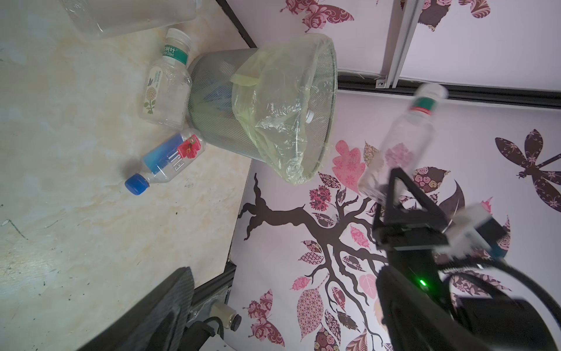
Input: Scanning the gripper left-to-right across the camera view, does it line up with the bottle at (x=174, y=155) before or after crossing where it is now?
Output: Before.
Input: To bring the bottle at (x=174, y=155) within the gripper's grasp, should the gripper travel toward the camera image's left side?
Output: Yes.
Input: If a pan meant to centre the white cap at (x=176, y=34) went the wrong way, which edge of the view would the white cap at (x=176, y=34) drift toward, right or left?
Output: Left.
